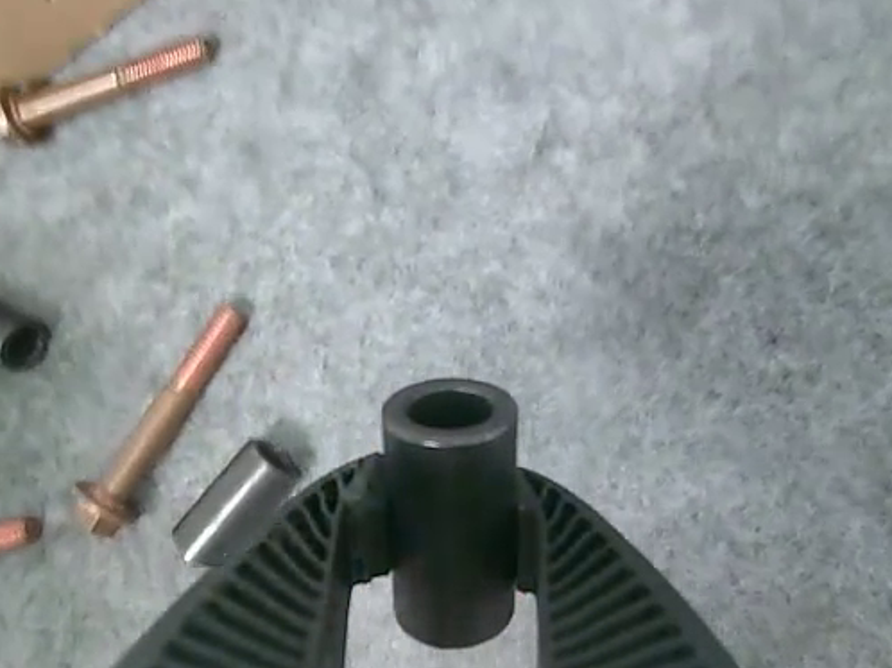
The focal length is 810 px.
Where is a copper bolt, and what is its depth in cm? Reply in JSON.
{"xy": [106, 505], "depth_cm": 23.1}
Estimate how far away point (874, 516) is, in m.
0.199
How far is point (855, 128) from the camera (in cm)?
21.3
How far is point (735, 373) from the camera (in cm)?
21.1
